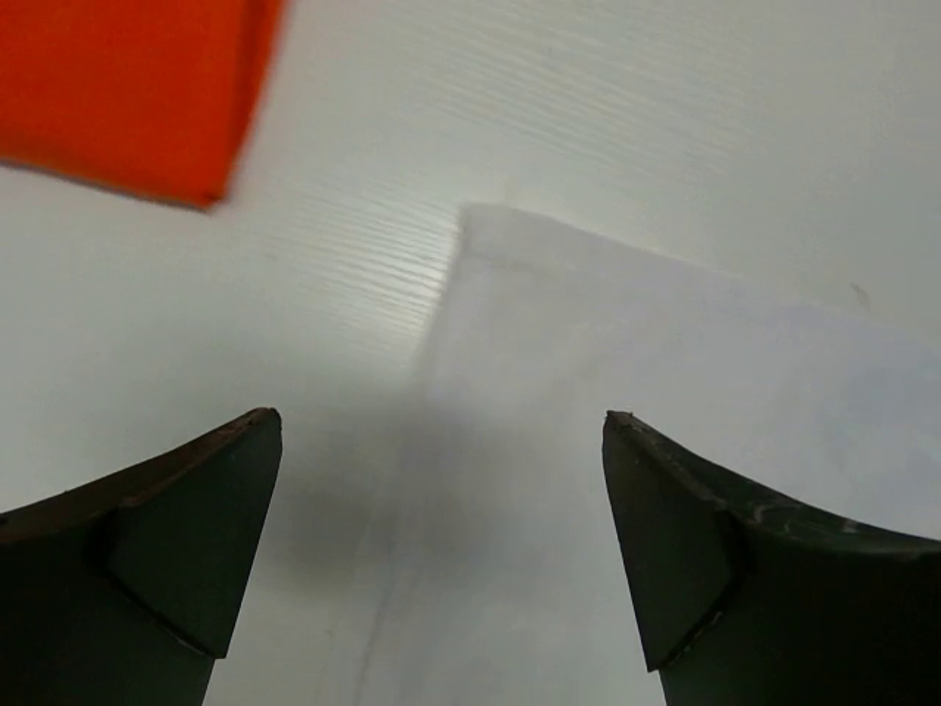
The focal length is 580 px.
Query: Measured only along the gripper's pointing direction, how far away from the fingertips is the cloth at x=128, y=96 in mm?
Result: about 148 millimetres
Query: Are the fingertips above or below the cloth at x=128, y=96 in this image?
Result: below
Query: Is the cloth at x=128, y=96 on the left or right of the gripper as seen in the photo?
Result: left
